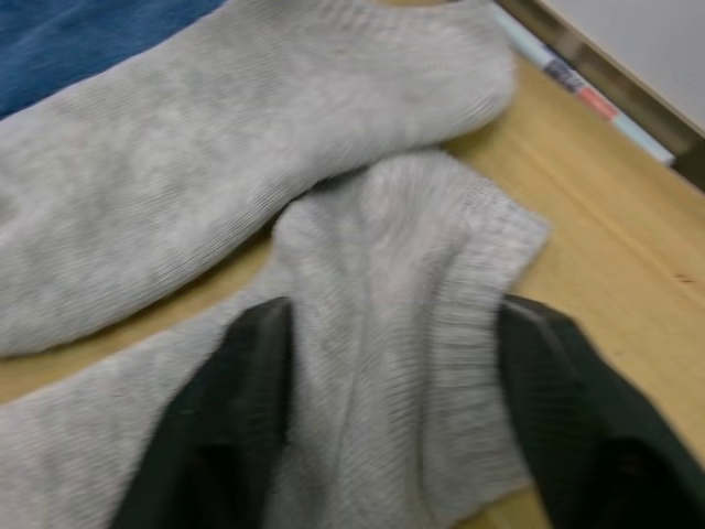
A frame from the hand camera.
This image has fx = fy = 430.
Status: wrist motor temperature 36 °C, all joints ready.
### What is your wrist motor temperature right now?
My wrist motor temperature is 36 °C.

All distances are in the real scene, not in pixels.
### need distance pixel (184, 135) to pixel (511, 219)
Answer in a sentence.
They're about 9.6 centimeters apart.

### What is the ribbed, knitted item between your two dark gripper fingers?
It looks like a grey sock.

### Length of the straight line joining the socks at (364, 220) and the light grey knit ankle sock at (386, 365)? Tell me briefly.
~3.9 centimeters

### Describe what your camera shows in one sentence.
Two dark gripper fingers are on either side of the cuff of a grey sock on a light wooden surface, with another grey sock and some blue fabric nearby.

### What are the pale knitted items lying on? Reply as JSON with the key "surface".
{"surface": "light wooden tabletop"}

### How far back from the lens is the light grey knit ankle sock at (386, 365)? Tell me briefly.
About 9.2 centimeters from the camera.

